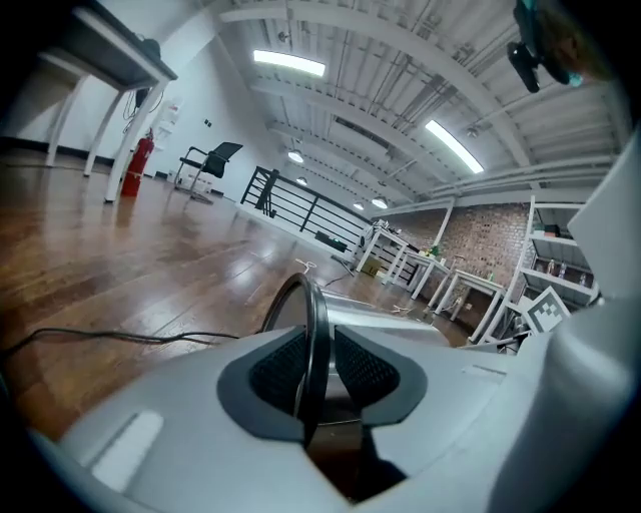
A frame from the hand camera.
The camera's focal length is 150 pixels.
For the log: distance between the surface at x=422, y=295 and the surface at x=307, y=134 in centimetres? Return JSON.
=> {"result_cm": 564}
Distance from the chair at pixel x=212, y=161 to the surface at x=448, y=181 in centimetres? Return JSON.
=> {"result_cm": 463}
Please verify whether the lens is less than 400 centimetres from the chair at pixel x=212, y=161. Return JSON.
=> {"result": true}
Judge whether the surface at x=241, y=305 lies more than 70 centimetres away from the camera. Return JSON.
=> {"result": false}
What is the depth value of the surface at x=242, y=364 in centimetres? Return JSON.
=> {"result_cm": 6}
Which is nearer to us in this shot, the surface at x=431, y=255 or the surface at x=307, y=134? Return JSON.
=> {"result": "surface at x=431, y=255"}
Taking depth into account, what's the distance between the surface at x=241, y=305 and the surface at x=371, y=259 in centimetres? Return JSON.
=> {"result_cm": 253}
I'd like the distance from the camera to the surface at x=448, y=181. I need it in centimetres. Return JSON.
=> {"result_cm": 272}
